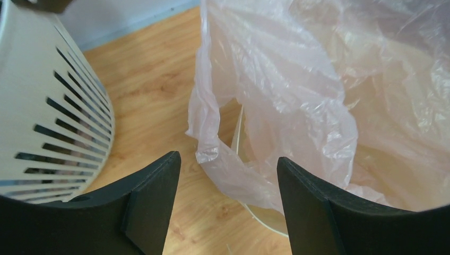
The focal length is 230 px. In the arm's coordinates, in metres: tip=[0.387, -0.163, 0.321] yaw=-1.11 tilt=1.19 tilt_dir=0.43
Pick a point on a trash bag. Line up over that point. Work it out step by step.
Trash bag: pixel (316, 98)
Spot straight below the gripper: (219, 188)
Offset right in the picture ~ 0.058 m
Offset up in the picture ~ 0.040 m
Picture right, in the arm's axes = (cos(yaw), sin(yaw)) = (cos(-1.11), sin(-1.11)) = (0.445, -0.896)
Picture up, in the arm's axes = (-sin(yaw), cos(yaw)) = (0.896, 0.445)
Move = offset right * picture right + offset up * picture up = 0.058 * (0.445, -0.896) + 0.040 * (0.896, 0.445) = (0.062, -0.034) m
Goal = tip + move = (0.387, -0.163) + (0.062, -0.034) = (0.449, -0.197) m
Length of the move = sqrt(0.062**2 + (-0.034)**2) = 0.071 m
Already lined up (within 0.02 m)? 0.071 >= 0.02, so no
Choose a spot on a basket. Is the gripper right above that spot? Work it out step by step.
Basket: pixel (57, 113)
Spot straight below the gripper: (219, 188)
Offset right in the picture ~ -0.170 m
Offset up in the picture ~ 0.054 m
Picture right, in the arm's axes = (cos(yaw), sin(yaw)) = (cos(-1.11), sin(-1.11)) = (0.445, -0.896)
Picture up, in the arm's axes = (-sin(yaw), cos(yaw)) = (0.896, 0.445)
Move = offset right * picture right + offset up * picture up = -0.170 * (0.445, -0.896) + 0.054 * (0.896, 0.445) = (-0.027, 0.176) m
Goal = tip + move = (0.387, -0.163) + (-0.027, 0.176) = (0.360, 0.013) m
Length of the move = sqrt((-0.027)**2 + 0.176**2) = 0.178 m
Lined up (within 0.02 m)? 0.178 >= 0.02, so no
